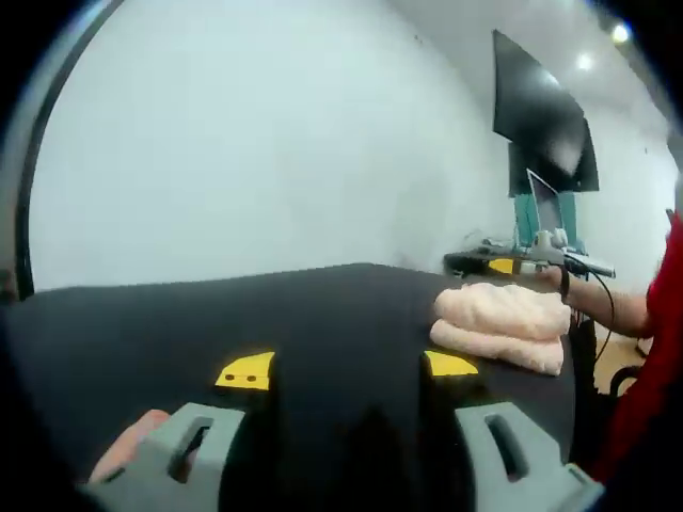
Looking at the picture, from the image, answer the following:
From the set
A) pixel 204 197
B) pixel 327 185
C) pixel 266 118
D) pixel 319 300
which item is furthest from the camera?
pixel 327 185

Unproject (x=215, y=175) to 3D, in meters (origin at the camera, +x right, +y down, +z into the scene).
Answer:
(-0.341, -0.212, 0.486)

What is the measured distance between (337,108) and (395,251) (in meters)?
0.641

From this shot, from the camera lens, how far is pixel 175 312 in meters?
0.278

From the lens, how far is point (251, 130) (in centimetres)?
52.2

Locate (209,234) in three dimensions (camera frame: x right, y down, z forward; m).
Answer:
(-0.353, -0.060, 0.504)

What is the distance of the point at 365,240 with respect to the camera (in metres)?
0.863

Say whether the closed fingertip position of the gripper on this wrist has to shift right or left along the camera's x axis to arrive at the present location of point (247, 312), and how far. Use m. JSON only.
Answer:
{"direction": "left", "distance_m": 0.155}

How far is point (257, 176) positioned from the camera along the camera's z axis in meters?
0.564

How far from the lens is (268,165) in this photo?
0.578 meters

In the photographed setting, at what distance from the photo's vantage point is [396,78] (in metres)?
0.864

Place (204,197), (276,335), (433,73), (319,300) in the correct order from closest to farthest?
(276,335) < (319,300) < (204,197) < (433,73)

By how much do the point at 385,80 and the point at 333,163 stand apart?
579mm

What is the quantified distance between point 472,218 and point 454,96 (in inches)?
38.03

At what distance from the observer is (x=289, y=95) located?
22.36 inches

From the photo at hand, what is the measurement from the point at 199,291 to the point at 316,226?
419mm

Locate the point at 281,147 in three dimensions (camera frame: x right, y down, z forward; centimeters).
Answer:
(-19.4, -32.3, 59.2)

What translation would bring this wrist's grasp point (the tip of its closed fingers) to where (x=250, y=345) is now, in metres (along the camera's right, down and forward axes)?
(-0.106, 0.048, 0.099)

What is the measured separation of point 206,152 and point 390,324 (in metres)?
0.581

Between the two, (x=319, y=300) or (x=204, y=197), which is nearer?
(x=319, y=300)

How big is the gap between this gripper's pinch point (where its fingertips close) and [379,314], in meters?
0.237

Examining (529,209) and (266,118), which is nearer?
(266,118)

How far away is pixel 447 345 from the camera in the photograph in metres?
0.244

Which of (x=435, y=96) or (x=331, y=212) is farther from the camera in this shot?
(x=435, y=96)

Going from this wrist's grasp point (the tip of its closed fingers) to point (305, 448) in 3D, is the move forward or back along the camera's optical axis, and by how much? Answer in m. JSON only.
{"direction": "back", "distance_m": 0.025}

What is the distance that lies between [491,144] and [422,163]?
1.475m

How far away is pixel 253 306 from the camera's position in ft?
1.152
